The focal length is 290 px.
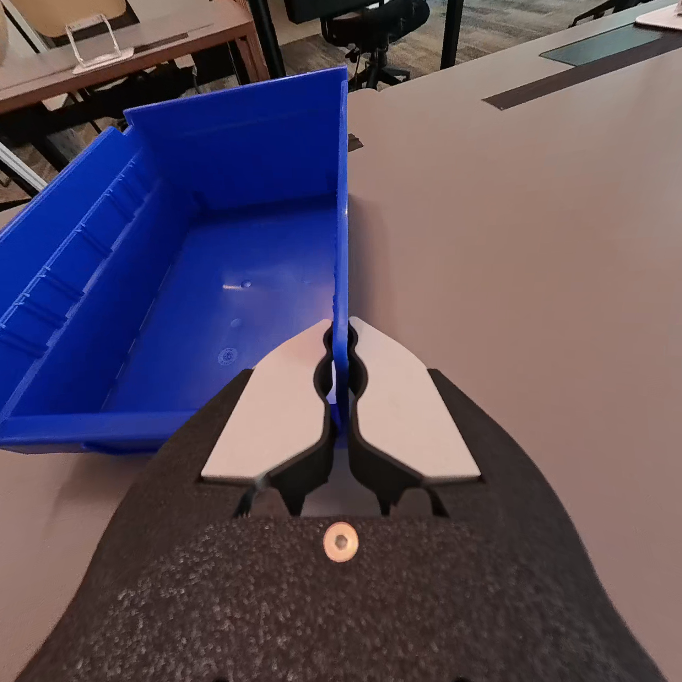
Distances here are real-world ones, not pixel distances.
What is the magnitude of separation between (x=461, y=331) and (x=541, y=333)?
53 mm

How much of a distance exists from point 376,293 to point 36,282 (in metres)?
0.233

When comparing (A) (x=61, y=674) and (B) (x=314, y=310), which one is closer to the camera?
(A) (x=61, y=674)

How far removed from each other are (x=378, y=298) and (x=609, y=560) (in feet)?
0.639

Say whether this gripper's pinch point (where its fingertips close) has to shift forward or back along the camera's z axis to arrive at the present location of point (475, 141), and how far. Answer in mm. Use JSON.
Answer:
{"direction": "forward", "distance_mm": 211}

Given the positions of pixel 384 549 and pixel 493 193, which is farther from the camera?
pixel 493 193

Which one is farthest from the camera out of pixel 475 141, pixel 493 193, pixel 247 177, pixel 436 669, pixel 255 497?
pixel 475 141

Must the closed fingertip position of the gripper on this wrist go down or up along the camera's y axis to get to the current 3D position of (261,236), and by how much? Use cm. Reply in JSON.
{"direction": "up", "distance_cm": 10.3}

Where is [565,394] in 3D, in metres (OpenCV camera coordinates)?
(0.136, 0.032, 0.174)

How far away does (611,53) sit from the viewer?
445 millimetres

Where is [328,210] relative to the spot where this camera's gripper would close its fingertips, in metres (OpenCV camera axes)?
(-0.014, -0.133, 0.166)

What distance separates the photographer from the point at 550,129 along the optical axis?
345 mm

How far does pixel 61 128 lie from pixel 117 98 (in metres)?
0.278

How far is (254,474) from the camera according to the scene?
0.064 m

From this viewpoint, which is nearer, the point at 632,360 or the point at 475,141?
the point at 632,360

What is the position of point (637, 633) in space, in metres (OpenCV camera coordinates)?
(0.123, 0.121, 0.119)

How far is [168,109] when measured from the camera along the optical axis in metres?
0.268

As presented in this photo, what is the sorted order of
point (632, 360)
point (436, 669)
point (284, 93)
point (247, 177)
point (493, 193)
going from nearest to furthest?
1. point (436, 669)
2. point (632, 360)
3. point (284, 93)
4. point (493, 193)
5. point (247, 177)

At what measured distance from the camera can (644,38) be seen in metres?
0.458

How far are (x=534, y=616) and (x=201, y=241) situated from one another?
0.364 meters

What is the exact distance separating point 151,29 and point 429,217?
74.25 inches

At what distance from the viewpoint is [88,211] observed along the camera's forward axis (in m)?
0.225

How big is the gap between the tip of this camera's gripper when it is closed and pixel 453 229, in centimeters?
18.8

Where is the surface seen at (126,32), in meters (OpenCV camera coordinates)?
(-1.006, -1.447, 1.342)

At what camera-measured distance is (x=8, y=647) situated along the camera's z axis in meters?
0.147

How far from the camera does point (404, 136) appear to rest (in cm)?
38.3

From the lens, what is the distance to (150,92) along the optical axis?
120.4 centimetres
